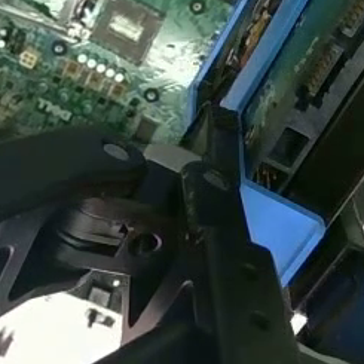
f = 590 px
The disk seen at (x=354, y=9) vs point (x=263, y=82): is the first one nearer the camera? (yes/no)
yes
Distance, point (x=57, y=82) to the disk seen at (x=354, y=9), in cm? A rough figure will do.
36 cm
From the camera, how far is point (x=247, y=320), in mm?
78 mm
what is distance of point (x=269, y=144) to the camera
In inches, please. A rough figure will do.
5 in
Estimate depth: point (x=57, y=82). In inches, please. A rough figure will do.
18 in
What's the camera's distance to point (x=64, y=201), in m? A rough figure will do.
0.10 m
